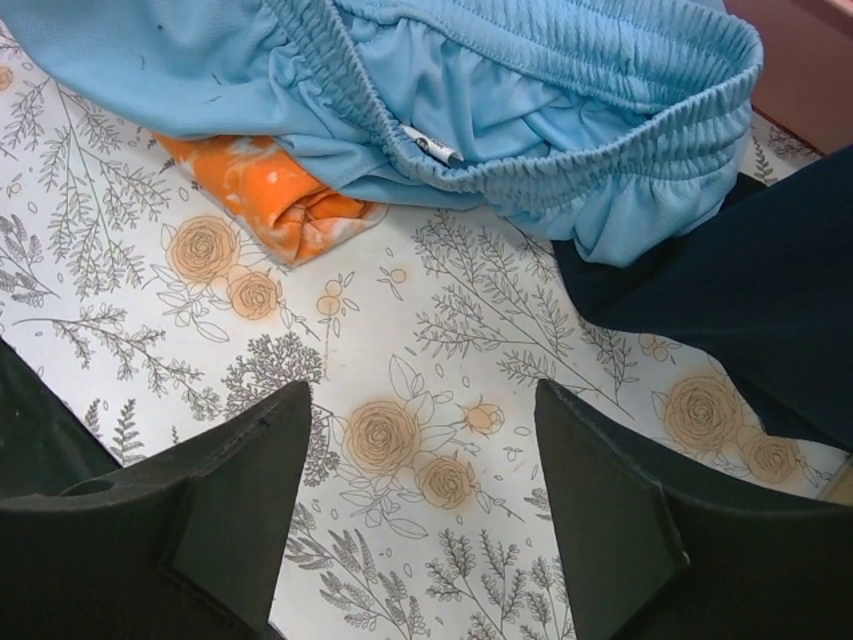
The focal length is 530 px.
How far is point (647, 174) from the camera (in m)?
0.24
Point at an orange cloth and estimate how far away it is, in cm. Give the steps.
Pixel: (295, 214)
Endpoints: (243, 220), (284, 152)
Size in pixels = √((284 - 243)² + (220 - 152)²) = 79 px
True size ≈ 4.1 cm
Distance from the camera = focal length × true size / size in pixels = 530 × 4.1 / 79 = 27.5 cm
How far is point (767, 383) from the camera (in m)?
0.24
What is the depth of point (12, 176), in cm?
30.7
